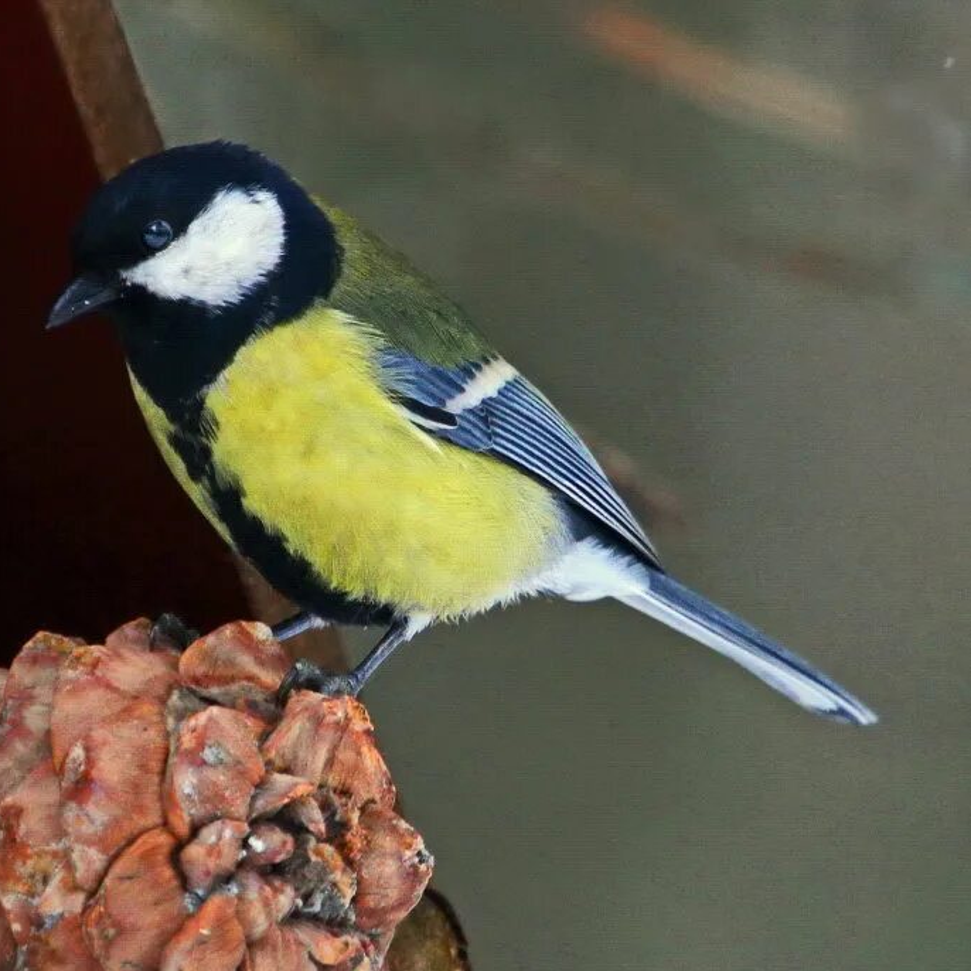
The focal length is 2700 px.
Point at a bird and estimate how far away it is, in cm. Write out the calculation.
Pixel: (361, 423)
Endpoints: (84, 210), (872, 719)
Span in pixels = √((872 - 84)² + (719 - 210)²) = 938 px
Physical span ≈ 12.7 cm
Distance from the camera = focal length × physical span / span in pixels = 2700 × 12.7 / 938 = 36.6 cm
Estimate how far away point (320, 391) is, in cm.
35.9
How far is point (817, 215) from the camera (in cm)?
45.9
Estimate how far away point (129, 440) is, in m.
0.374
